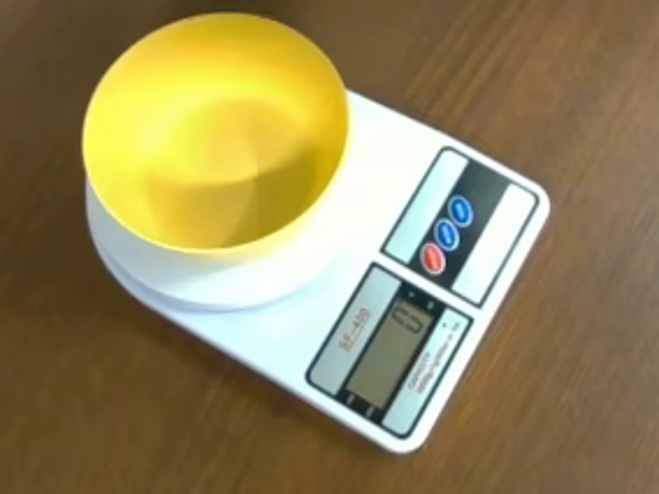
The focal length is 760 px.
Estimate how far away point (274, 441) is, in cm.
36.9
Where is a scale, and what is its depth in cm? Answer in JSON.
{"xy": [353, 314], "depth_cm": 36.2}
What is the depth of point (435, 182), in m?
0.379
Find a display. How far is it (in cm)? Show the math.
Pixel: (374, 381)
Edges: (364, 398), (417, 307)
Apparent size = √((417 − 364)² + (398 − 307)²) = 105 px
Physical size ≈ 5.0 cm
Distance = focal length × physical size ÷ apparent size = 760 × 5.0 ÷ 105 = 36.2 cm
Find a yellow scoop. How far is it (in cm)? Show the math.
Pixel: (214, 128)
Edges: (209, 254), (221, 16)
Apparent size = √((221 − 209)² + (254 − 16)²) = 238 px
Physical size ≈ 11.1 cm
Distance = focal length × physical size ÷ apparent size = 760 × 11.1 ÷ 238 = 35.4 cm
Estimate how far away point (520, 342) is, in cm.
37.1
